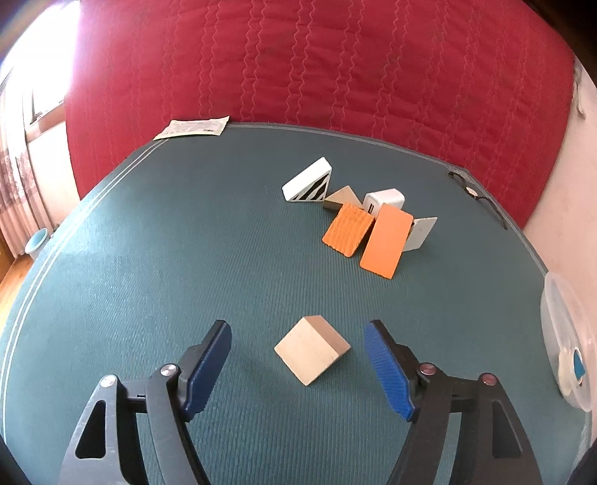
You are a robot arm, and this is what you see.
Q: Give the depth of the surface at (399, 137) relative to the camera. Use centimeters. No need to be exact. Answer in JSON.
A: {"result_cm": 45}
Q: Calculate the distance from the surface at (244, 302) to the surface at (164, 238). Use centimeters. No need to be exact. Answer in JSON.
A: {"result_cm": 10}
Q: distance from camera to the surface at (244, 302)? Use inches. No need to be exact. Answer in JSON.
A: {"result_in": 6}
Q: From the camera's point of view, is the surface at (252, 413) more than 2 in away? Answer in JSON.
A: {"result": true}
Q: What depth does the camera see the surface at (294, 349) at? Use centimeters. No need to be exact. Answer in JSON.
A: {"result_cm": 12}
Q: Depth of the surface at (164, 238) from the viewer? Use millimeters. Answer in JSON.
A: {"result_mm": 179}
